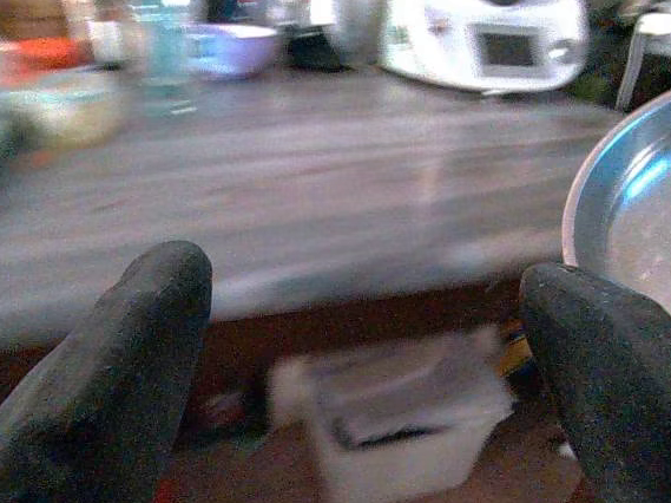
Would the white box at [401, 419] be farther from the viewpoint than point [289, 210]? Yes
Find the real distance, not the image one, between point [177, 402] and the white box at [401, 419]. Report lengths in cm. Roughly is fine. 72
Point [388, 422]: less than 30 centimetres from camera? No
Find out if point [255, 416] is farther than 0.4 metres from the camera Yes
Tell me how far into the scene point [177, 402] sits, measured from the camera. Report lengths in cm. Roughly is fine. 9
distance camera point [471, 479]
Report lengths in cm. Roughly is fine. 93
